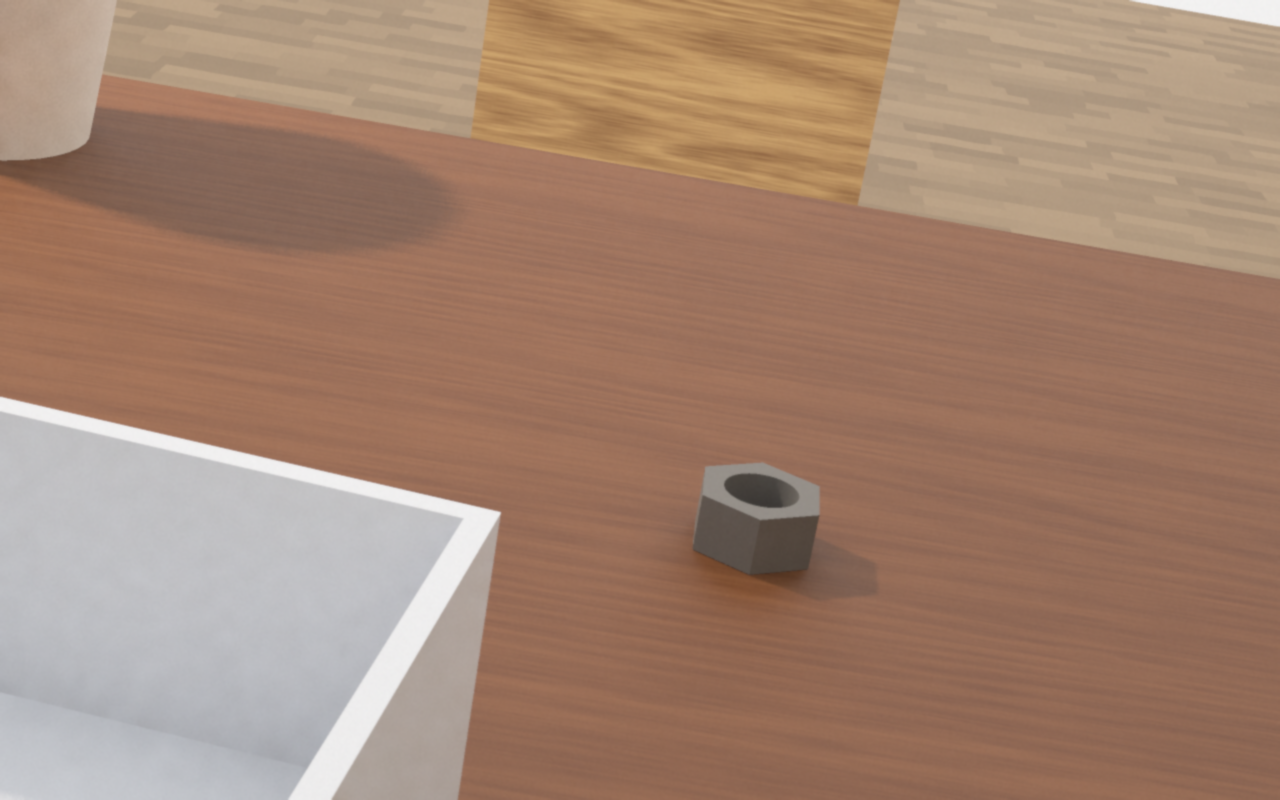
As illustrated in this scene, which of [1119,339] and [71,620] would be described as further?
[1119,339]

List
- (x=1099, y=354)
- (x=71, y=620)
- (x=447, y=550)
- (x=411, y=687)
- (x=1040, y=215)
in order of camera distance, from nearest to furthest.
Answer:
(x=411, y=687)
(x=447, y=550)
(x=71, y=620)
(x=1099, y=354)
(x=1040, y=215)

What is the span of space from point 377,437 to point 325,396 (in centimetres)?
2.3

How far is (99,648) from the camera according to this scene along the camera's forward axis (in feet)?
1.300

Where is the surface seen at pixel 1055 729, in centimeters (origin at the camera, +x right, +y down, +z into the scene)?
(8.2, 6.5, 45.7)

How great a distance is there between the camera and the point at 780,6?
1873 millimetres

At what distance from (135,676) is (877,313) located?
312 millimetres

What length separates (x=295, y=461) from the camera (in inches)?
20.17

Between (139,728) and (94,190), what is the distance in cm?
28.2

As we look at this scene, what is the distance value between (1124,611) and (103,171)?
32.4 cm

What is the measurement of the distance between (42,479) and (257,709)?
53 mm

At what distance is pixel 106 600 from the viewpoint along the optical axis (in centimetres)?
39.3

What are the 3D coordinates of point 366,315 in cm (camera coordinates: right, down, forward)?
(-7.1, -2.2, 59.7)

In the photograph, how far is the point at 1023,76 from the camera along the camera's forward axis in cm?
424.1

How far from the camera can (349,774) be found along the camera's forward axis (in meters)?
0.304

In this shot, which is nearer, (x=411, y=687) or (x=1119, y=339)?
(x=411, y=687)

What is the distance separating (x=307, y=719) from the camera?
0.394m

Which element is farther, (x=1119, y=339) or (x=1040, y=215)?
(x=1040, y=215)

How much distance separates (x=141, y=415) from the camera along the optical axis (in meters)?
0.521

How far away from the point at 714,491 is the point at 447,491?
60mm

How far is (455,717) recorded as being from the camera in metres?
0.378

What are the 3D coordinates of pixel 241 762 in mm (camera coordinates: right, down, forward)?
(-68, 62, 396)

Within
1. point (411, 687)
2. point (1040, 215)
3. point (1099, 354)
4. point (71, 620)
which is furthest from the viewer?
point (1040, 215)
